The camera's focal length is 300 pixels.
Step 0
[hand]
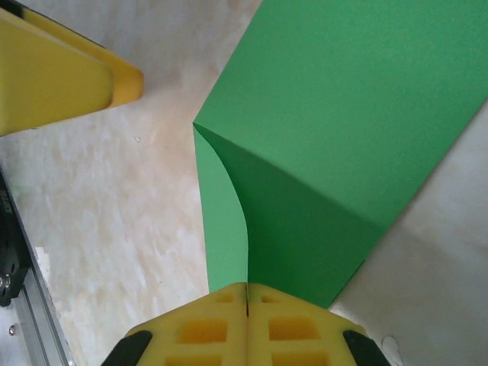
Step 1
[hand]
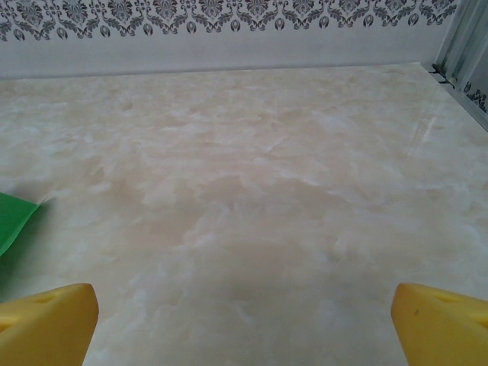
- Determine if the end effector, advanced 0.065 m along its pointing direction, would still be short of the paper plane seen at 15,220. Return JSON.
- {"answer": true}
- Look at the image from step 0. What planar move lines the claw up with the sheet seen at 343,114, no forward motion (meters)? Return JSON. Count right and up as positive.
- {"right_m": 0.037, "up_m": 0.048}
